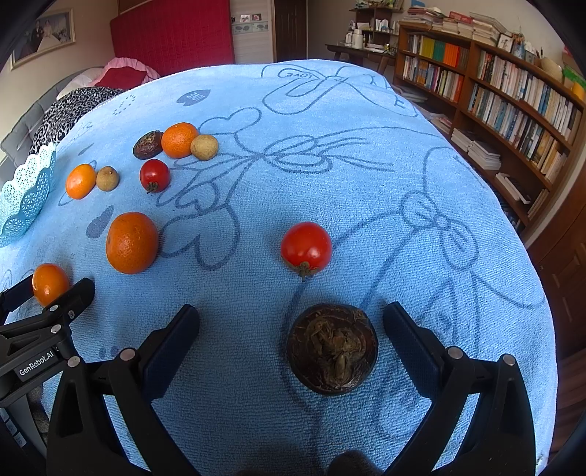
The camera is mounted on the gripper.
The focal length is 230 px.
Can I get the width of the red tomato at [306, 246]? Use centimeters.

2.6 cm, roughly.

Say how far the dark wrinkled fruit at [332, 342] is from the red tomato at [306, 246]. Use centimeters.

Estimated: 4.8 cm.

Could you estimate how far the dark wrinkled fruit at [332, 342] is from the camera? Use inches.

3.1 in, roughly.

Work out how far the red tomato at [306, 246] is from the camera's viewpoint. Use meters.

0.109 m or so.

